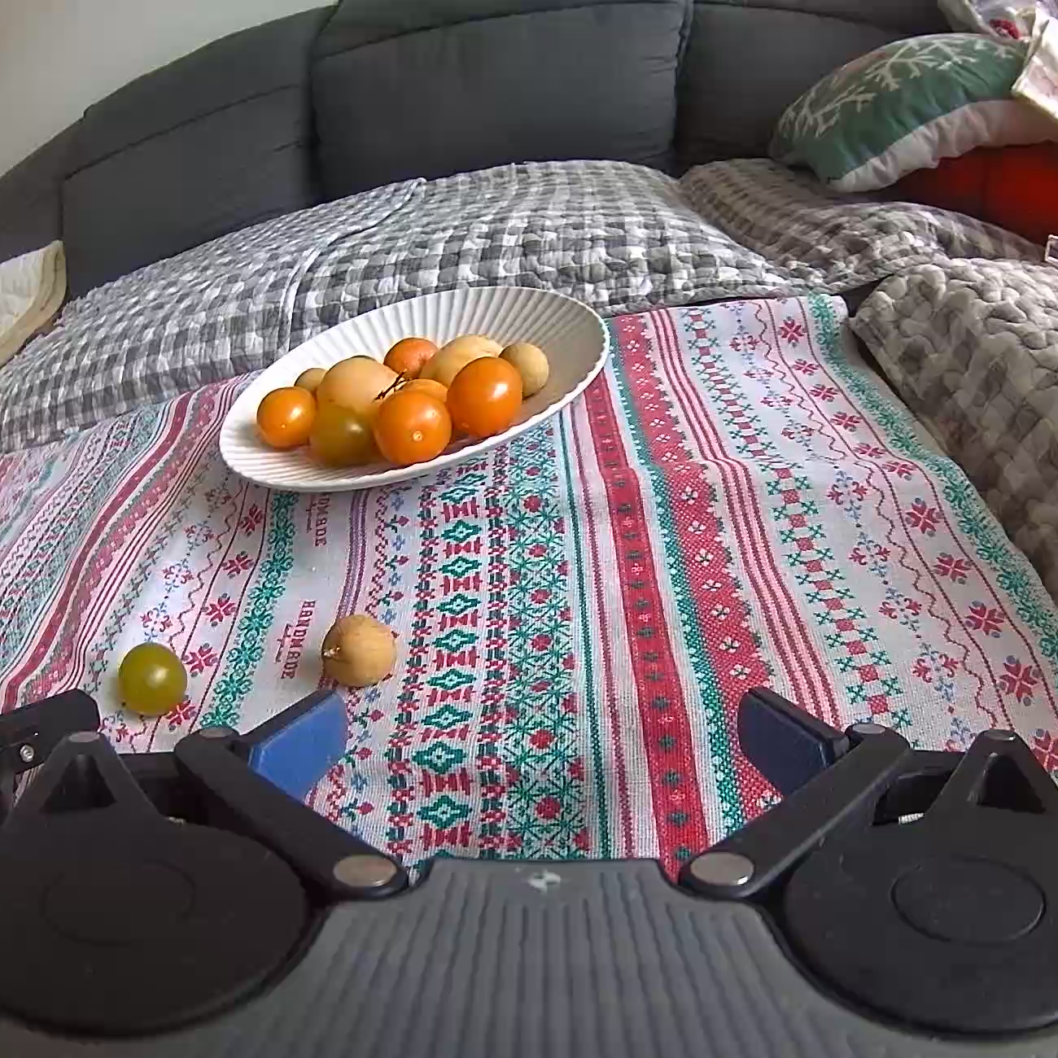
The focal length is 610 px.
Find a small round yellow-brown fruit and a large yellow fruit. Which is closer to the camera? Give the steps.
Small round yellow-brown fruit: pixel (359, 652), depth: about 19.0 cm
Large yellow fruit: pixel (354, 380), depth: about 27.7 cm
Compare the depths: 19.0 < 27.7
Closer to the camera: small round yellow-brown fruit
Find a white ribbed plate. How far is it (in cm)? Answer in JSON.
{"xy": [553, 321], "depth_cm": 32.5}
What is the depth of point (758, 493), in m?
0.230
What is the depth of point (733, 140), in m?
0.666
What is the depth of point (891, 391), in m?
0.296
